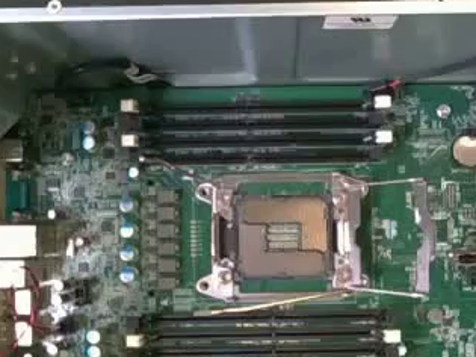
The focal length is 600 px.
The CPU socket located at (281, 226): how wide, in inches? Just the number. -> 3.4
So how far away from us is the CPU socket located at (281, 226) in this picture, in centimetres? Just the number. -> 35.8
